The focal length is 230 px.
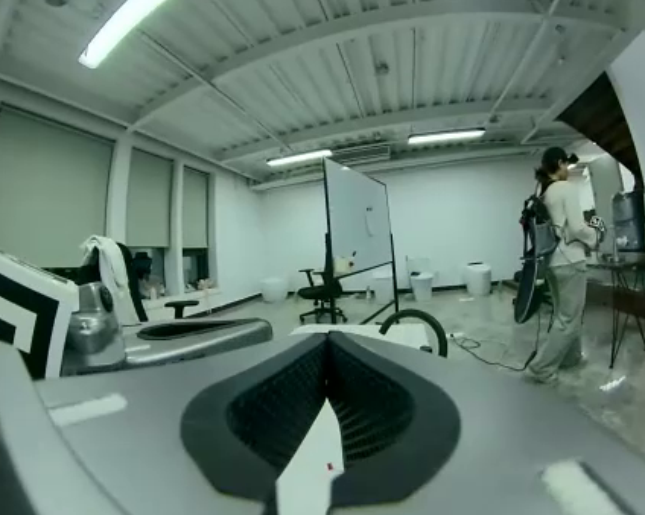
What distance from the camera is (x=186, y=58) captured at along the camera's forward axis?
1532 millimetres

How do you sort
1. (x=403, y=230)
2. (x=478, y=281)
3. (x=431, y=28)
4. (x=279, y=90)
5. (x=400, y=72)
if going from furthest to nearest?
(x=403, y=230), (x=478, y=281), (x=279, y=90), (x=400, y=72), (x=431, y=28)

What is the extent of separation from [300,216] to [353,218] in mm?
3204

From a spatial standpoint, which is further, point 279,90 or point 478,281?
point 478,281

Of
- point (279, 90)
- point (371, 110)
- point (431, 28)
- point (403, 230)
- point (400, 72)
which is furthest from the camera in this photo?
point (403, 230)

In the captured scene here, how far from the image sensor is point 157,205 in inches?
120.68

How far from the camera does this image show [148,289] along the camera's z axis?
9.878 feet

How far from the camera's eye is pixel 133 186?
8.698ft

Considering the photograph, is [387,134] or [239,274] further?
[239,274]

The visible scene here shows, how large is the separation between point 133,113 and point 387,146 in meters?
3.885

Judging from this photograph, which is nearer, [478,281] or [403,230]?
[478,281]

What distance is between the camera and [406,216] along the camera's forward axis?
4275 mm

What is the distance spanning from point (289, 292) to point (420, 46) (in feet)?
15.749

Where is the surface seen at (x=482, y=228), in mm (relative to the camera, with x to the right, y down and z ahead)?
(3042, -473, 3802)

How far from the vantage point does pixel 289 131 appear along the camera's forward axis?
3.248 meters

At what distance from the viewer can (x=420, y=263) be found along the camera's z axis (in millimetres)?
4104

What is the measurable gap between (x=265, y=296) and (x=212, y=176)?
102.17 inches

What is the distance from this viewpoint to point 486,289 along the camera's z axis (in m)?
3.380

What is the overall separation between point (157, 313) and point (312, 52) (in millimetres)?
3866

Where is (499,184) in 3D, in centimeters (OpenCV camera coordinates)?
(344.3, -131.9, 362.3)

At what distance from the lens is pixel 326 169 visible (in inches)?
61.35

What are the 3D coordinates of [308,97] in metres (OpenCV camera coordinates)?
(-0.197, -1.976, 2.452)

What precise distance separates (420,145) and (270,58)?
335.2cm
